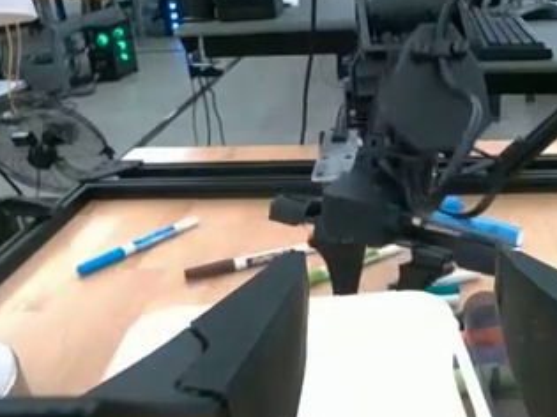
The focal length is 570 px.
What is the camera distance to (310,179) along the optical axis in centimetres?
69.2

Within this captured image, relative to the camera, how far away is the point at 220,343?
7.2 centimetres

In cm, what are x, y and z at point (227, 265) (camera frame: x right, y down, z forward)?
(-4.6, 5.4, 55.8)

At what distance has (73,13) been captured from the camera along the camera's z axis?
16.647 ft

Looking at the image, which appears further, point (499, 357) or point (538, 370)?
point (499, 357)

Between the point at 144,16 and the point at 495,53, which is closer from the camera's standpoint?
the point at 495,53

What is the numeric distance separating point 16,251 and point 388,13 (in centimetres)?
44.4

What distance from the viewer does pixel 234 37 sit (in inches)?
40.87

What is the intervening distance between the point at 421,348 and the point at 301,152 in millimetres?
495

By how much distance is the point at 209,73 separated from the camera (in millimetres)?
1155

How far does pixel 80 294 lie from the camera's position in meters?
0.56

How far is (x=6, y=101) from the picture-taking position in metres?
3.87

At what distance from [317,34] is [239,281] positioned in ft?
1.92

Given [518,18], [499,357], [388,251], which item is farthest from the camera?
[518,18]

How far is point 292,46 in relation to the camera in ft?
3.34

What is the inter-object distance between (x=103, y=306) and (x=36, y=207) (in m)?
0.20

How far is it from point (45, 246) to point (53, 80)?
4.36 m

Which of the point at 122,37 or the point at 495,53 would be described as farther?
the point at 122,37

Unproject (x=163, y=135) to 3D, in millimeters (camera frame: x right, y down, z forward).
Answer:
(-660, -435, 3430)

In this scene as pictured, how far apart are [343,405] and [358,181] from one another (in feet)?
0.45

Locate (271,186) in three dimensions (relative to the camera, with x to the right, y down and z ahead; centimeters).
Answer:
(-0.6, -2.7, 69.0)

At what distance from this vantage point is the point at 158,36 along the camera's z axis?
222.24 inches

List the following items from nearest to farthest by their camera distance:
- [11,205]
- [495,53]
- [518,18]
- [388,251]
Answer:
[388,251] < [11,205] < [495,53] < [518,18]
